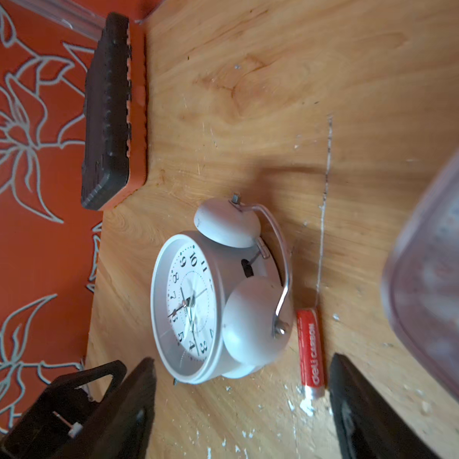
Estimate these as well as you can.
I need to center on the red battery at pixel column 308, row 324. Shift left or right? right
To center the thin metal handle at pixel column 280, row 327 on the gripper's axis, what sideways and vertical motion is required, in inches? right 0.7 inches; down 1.0 inches
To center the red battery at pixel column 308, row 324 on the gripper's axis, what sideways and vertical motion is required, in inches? right 1.5 inches; down 1.3 inches
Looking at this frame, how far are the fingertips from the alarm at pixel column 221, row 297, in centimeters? approx. 6.5 centimeters
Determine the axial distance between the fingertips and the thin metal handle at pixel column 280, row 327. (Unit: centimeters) approx. 4.4 centimeters
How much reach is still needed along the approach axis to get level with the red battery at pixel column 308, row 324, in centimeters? approx. 5.3 centimeters
